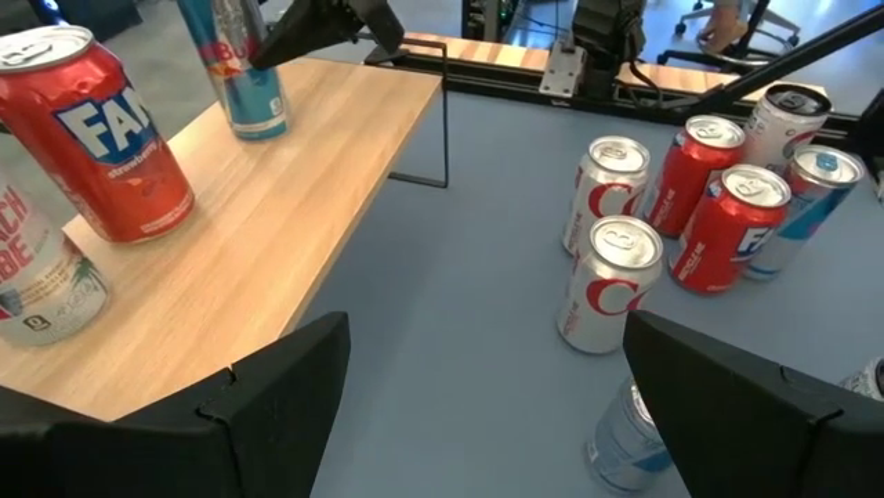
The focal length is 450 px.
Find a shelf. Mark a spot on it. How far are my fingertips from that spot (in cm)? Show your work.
Where the fingertips would meet: pixel (487, 330), depth ≈ 11.0 cm
Shelf: pixel (249, 237), depth ≈ 30.5 cm
Ahead = object depth − fingertip depth = 30.5 − 11.0 = 19.5 cm
Right of the fingertips ≈ -14.5 cm
Down from the fingertips ≈ -2.9 cm
Distance = √(ahead² + right² + down²) = √(19.5² + (-14.5)² + (-2.9)²) = 24.5 cm
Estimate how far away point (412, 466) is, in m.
0.347
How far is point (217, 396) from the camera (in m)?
0.064
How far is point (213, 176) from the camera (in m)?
0.342
